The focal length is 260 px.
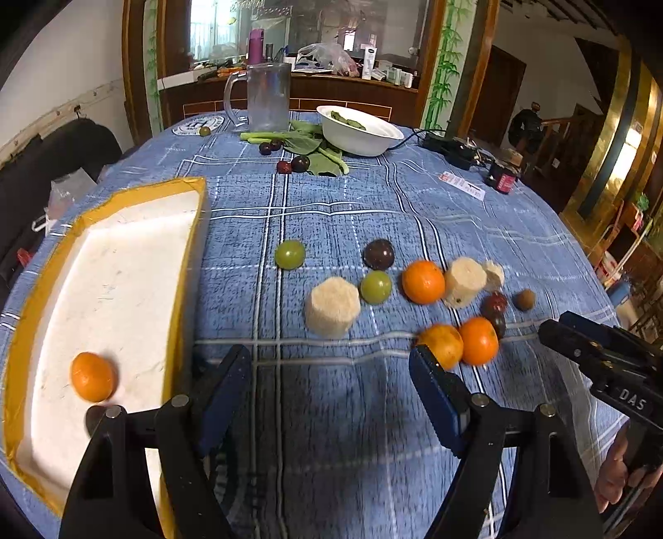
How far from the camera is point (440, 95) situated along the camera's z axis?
940 mm

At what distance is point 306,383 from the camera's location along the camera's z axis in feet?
0.491

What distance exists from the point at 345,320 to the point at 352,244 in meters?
0.103

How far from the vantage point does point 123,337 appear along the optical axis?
14.5cm

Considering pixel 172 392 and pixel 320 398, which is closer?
pixel 172 392

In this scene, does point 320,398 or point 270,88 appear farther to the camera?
point 270,88

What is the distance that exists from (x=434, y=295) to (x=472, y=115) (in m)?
1.222

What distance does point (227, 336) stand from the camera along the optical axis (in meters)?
0.163

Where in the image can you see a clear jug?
(267, 96)

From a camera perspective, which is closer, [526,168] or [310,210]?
[310,210]

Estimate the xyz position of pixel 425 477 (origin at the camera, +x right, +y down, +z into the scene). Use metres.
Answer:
(0.058, 0.120, 0.111)

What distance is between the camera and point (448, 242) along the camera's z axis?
241mm

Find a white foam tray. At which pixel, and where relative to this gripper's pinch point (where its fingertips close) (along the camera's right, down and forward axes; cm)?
(124, 258), offset (-20.7, -5.6, 6.4)

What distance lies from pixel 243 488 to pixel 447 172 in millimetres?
509

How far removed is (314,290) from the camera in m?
0.157

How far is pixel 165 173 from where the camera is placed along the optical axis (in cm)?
30.1

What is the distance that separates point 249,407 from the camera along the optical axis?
0.134 meters

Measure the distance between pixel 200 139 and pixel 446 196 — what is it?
45.2cm

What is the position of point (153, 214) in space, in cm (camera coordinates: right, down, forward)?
(-19.4, -7.1, 22.4)
